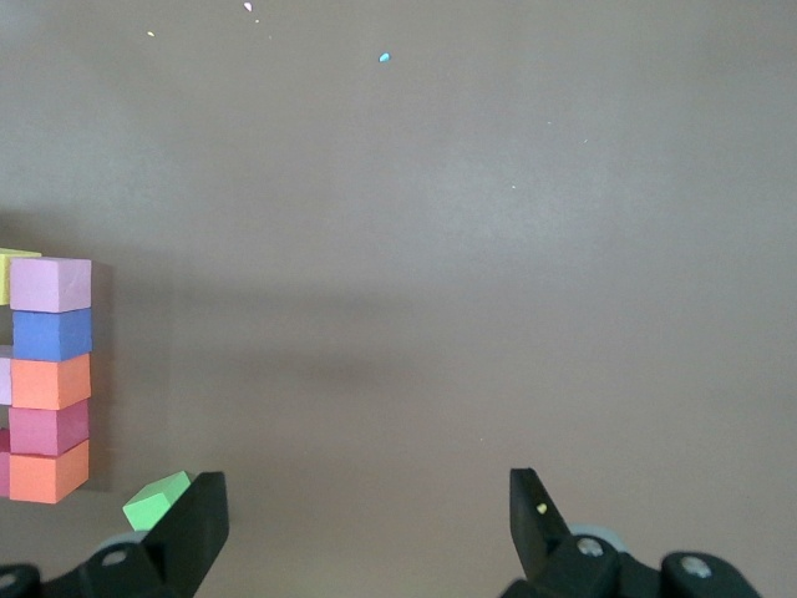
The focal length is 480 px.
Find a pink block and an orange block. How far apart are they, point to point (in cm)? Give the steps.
Pink block: at (47, 432), depth ~ 59.2 cm
Orange block: at (40, 479), depth ~ 59.5 cm
Offset across the image ~ 5.9 cm
Depth offset = 59.5 - 59.2 = 0.3 cm
Straight-line distance = sqrt(offset across the image**2 + depth offset**2) = sqrt(5.9**2 + 0.3**2) = 5.9 cm
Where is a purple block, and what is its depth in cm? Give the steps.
Pixel: (54, 285)
Edges: (50, 258), (50, 312)
Span in pixels = 312 - 258 = 54 px
Real span ~ 6.4 cm
Distance from the camera = focal length * real span / span in pixels = 480 * 6.4 / 54 = 56.9 cm
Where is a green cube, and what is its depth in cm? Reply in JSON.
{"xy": [145, 510], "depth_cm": 60.0}
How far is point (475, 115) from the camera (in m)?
0.583
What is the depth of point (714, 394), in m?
0.614
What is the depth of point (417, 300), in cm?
61.5
